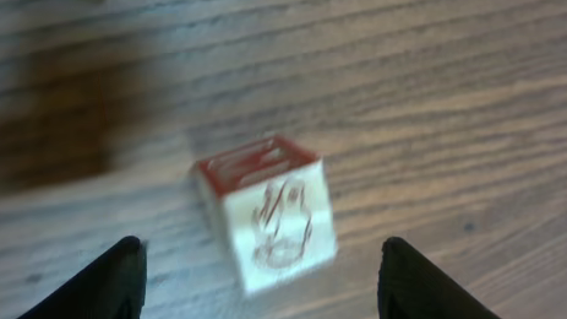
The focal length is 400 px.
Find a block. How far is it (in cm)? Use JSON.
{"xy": [261, 182], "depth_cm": 10.3}
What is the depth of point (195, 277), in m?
0.134
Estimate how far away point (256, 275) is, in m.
0.106
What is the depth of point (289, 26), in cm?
13.0
